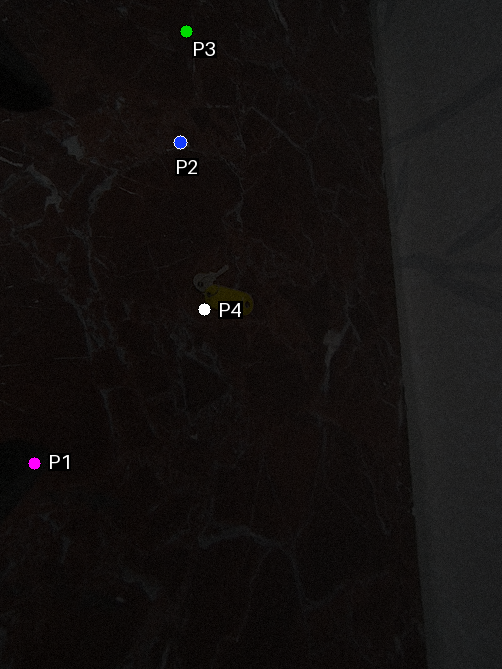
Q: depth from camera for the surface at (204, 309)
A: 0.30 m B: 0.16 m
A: A: 0.30 m
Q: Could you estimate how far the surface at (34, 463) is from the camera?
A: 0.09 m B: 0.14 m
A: A: 0.09 m
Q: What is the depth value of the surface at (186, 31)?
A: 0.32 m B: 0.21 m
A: A: 0.32 m
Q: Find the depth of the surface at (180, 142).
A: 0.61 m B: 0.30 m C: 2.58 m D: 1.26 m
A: B: 0.30 m
